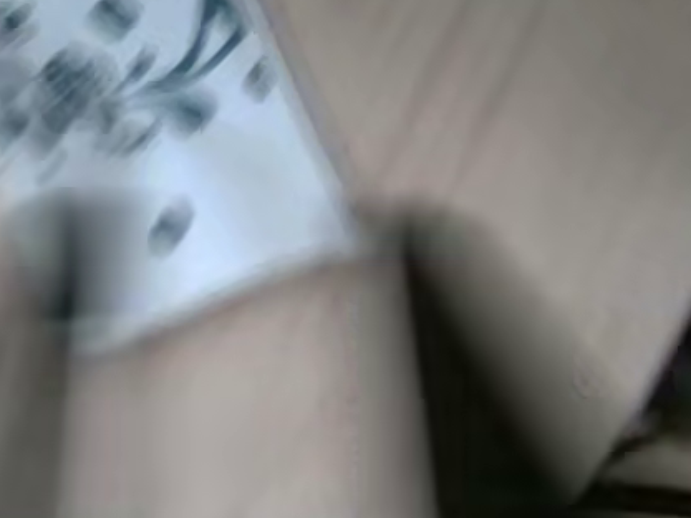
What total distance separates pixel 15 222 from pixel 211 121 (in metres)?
0.062

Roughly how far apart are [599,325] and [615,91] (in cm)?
6.4

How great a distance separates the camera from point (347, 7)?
311mm

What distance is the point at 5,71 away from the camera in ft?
1.018

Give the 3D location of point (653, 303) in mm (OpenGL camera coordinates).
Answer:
(73, -11, -278)

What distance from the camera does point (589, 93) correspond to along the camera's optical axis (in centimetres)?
29.7

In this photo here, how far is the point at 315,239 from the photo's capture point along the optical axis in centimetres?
28.5

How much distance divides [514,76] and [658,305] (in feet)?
0.234

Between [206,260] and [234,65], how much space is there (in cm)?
6.0

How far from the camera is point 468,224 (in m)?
0.285

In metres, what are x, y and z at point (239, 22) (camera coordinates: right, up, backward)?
(-0.032, 0.069, -0.311)

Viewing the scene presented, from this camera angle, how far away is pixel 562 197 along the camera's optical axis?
0.287m

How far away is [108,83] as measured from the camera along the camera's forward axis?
12.03 inches

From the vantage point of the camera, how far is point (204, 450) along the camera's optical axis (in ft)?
0.885

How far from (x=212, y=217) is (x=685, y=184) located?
0.120m

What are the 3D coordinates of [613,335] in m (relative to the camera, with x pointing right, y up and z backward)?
(0.063, -0.018, -0.275)

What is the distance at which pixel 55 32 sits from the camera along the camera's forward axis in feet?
1.027
